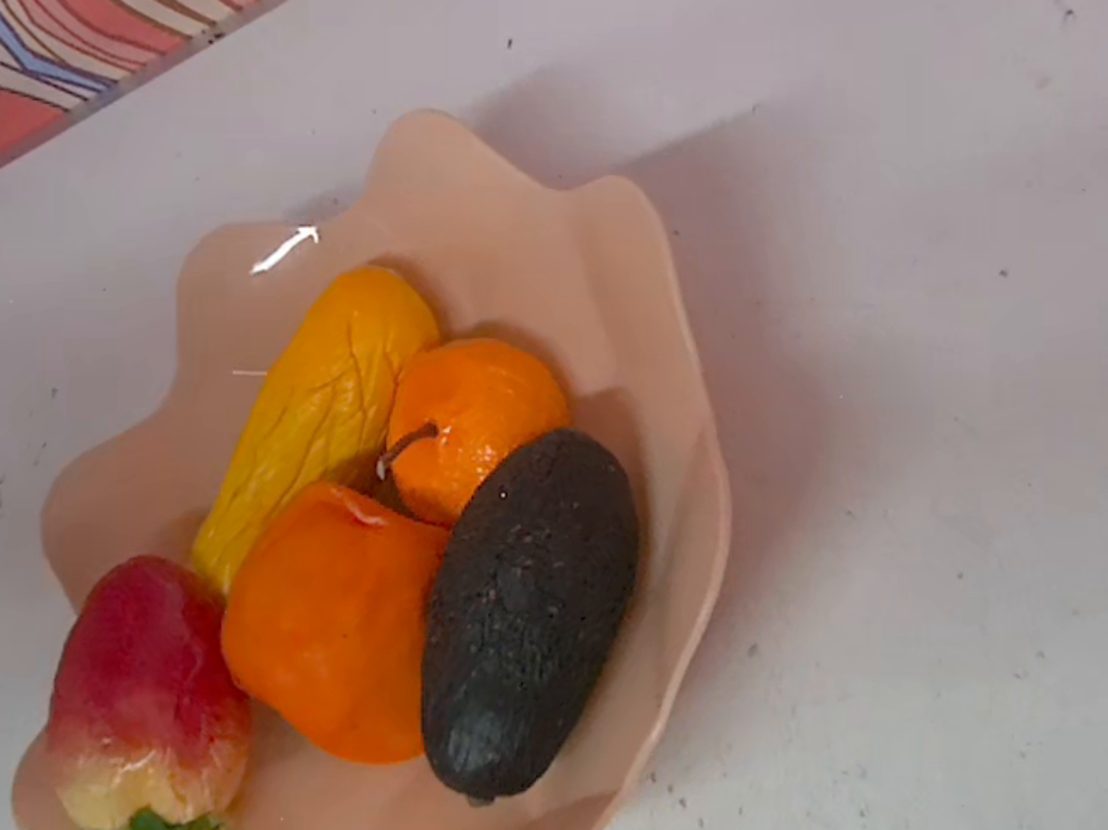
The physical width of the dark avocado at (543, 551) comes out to 4.9 cm.
